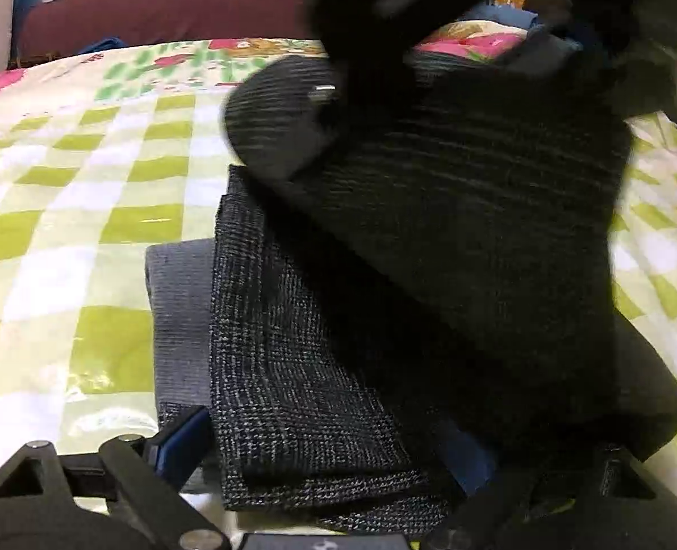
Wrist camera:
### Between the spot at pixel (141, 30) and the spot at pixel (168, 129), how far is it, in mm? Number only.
1740

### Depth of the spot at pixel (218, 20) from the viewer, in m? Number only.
1.714

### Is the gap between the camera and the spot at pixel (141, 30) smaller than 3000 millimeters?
Yes

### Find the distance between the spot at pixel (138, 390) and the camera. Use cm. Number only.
16.9

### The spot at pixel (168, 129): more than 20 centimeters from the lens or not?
Yes

